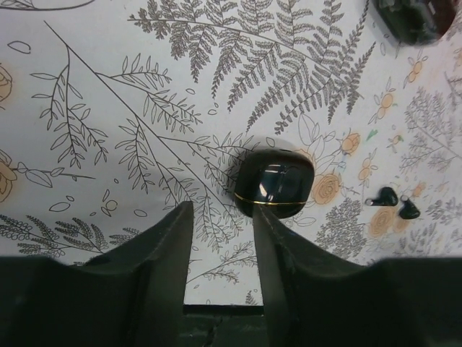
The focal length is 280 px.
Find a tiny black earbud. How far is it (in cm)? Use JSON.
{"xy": [409, 212], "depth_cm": 29.0}
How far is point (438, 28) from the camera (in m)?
0.177
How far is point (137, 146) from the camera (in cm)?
14.3
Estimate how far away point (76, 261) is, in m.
0.151
